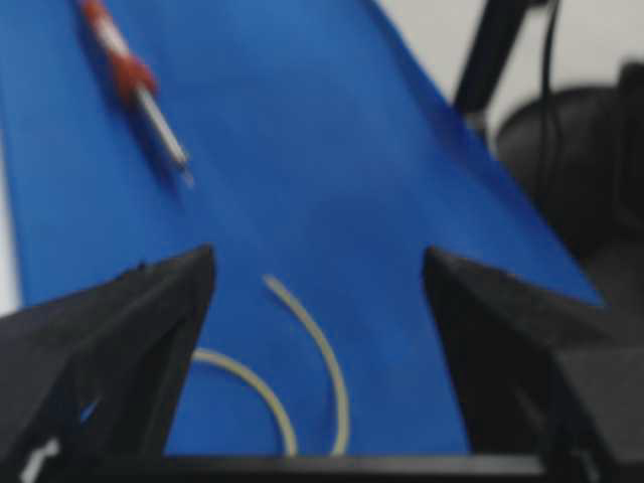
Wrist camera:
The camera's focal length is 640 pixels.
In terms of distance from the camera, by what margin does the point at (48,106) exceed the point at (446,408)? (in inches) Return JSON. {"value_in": 3.3}
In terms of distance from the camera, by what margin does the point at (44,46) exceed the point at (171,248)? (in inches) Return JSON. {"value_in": 3.3}
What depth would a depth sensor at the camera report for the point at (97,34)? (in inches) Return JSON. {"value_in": 17.4}
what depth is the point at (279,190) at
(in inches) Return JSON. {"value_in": 15.4}
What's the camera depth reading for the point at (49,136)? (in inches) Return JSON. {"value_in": 15.8}
